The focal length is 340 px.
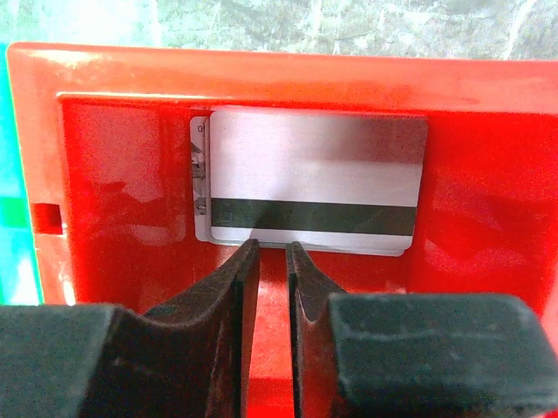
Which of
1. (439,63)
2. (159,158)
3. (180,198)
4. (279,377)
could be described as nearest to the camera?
(439,63)

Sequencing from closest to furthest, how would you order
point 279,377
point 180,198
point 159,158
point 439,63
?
point 439,63
point 159,158
point 180,198
point 279,377

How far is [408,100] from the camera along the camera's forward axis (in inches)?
2.60

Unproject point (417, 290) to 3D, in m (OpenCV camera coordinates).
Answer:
(0.057, 0.037, 0.149)

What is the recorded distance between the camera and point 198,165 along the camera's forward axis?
142mm

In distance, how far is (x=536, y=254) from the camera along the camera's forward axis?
8.1 cm

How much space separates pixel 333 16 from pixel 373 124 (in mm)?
44

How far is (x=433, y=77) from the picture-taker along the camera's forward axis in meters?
0.065

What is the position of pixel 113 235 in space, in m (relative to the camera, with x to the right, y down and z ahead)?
(-0.044, 0.007, 0.088)

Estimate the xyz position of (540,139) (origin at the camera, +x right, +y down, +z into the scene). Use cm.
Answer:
(5.9, -1.5, 7.8)

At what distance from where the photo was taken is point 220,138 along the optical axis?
0.140 meters

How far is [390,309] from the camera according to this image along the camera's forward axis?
33 mm

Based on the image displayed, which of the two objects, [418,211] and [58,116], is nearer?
[58,116]

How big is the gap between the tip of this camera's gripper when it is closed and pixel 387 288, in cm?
5.4

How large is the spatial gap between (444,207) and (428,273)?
0.096ft

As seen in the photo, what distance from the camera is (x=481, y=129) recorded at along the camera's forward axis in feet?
0.335

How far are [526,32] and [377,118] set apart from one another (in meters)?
0.063

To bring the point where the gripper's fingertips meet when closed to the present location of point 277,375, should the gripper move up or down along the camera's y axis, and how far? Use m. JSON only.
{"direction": "down", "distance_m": 0.068}

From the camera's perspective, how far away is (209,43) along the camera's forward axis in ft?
0.442

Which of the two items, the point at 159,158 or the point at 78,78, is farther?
the point at 159,158

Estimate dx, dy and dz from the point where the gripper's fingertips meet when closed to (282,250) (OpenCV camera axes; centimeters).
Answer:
(0.2, 0.3, 0.4)

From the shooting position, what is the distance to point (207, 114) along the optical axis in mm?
138

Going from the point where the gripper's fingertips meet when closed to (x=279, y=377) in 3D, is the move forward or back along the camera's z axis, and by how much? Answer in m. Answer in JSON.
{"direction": "forward", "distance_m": 0.021}

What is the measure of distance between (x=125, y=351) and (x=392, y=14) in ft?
0.462

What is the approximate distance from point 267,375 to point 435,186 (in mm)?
120
